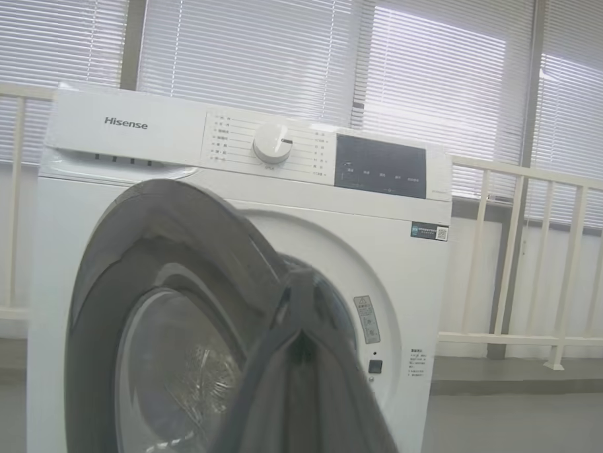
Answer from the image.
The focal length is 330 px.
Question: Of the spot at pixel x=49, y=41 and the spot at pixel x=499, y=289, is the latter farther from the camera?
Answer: yes

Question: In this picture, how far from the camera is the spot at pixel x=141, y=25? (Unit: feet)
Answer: 3.8 ft

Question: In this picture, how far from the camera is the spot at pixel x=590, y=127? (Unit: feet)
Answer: 4.7 ft

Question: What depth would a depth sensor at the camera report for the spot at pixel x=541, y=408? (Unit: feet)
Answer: 4.1 ft

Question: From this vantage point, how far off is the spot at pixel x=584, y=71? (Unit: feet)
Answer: 4.6 ft

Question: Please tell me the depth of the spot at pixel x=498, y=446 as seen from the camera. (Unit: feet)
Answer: 3.3 ft

